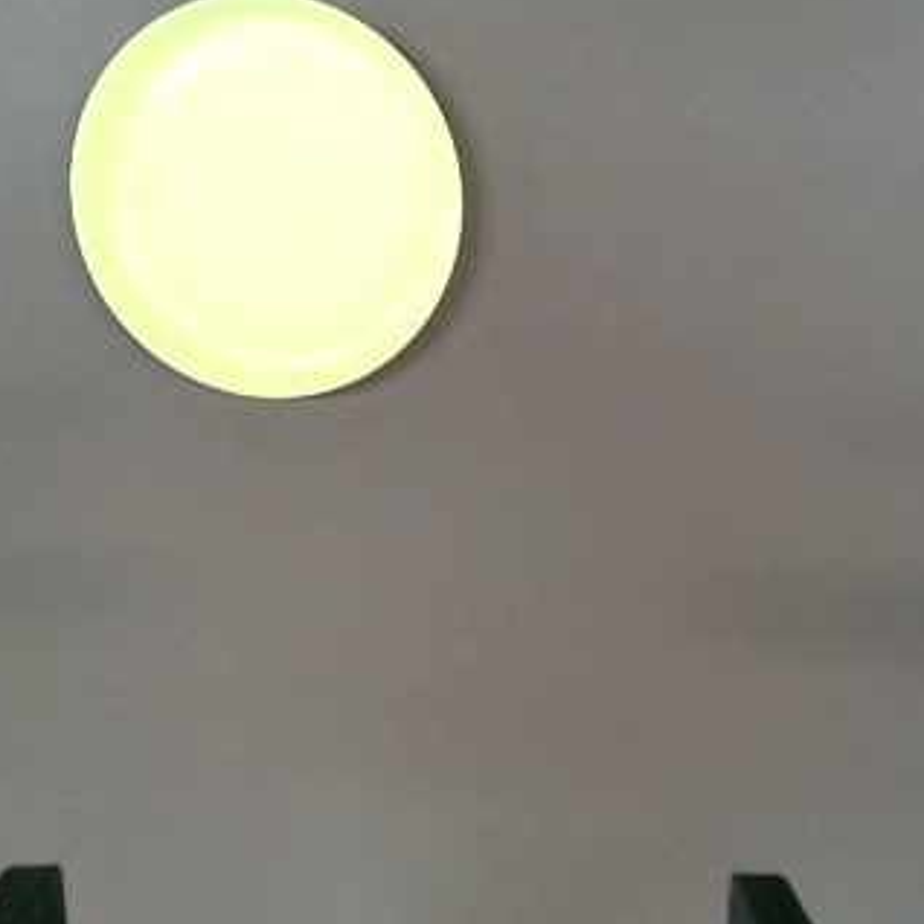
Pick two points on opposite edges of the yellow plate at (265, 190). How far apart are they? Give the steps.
True size ~ 18.5 cm
Edge pixels: (71, 194), (460, 194)
Size in the image = 460 - 71 = 389 px
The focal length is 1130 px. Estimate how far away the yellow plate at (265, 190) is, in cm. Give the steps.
Depth = focal length * true size / size in the image = 1130 * 18.5 / 389 = 53.7 cm
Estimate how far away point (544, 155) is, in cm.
52.8
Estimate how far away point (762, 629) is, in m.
0.590
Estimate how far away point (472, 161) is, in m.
0.531
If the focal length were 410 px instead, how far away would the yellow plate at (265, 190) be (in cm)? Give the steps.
Depth = focal length * true size / size in the image = 410 * 18.5 / 389 = 19.5 cm
